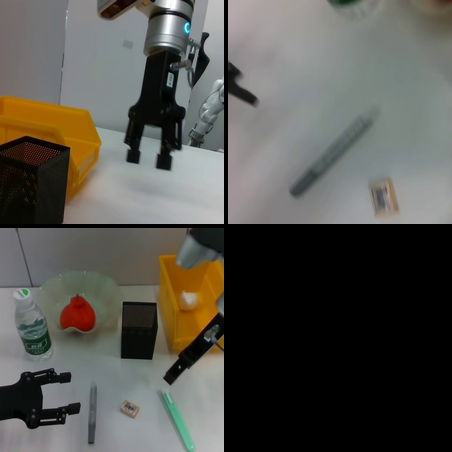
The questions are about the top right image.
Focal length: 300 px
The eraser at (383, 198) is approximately 2.4 cm in width.
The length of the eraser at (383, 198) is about 3.5 cm.
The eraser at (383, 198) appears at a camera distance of 29.4 cm.
